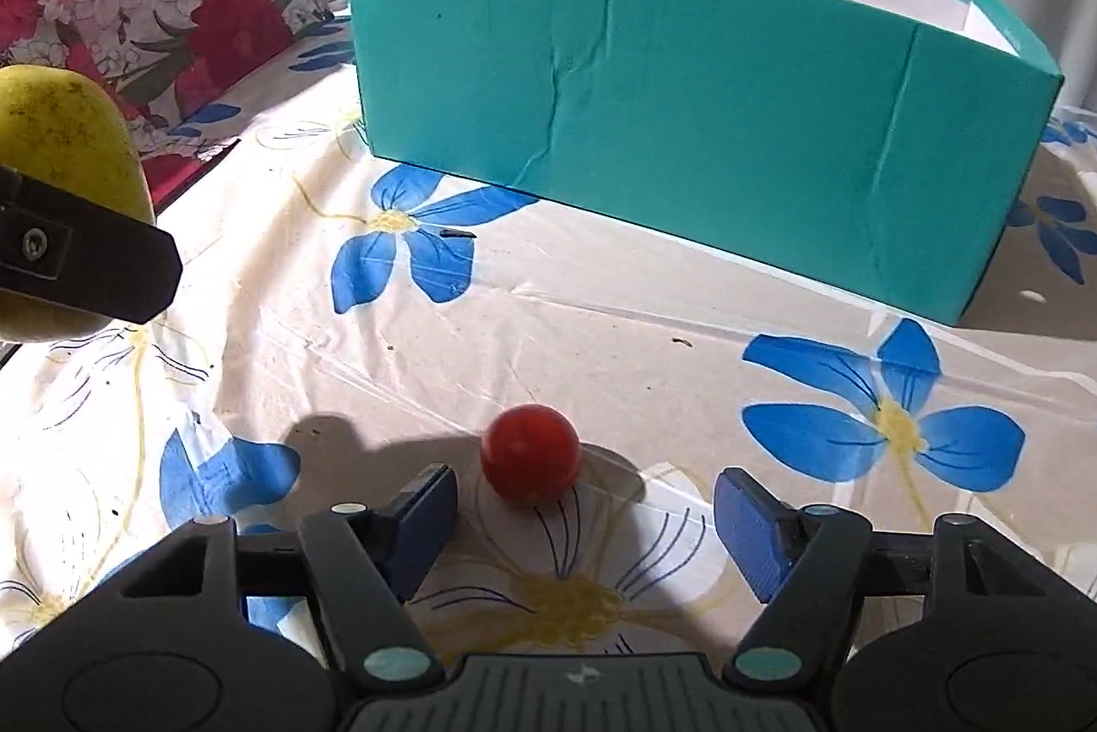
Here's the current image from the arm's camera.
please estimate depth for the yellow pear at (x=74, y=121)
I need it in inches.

3.5 in

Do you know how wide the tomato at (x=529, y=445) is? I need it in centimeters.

2.5 cm

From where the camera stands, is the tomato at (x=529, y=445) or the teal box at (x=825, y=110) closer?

The tomato

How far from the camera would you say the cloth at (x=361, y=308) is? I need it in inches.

8.5 in

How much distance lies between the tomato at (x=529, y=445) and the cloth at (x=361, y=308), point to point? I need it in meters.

0.098 m

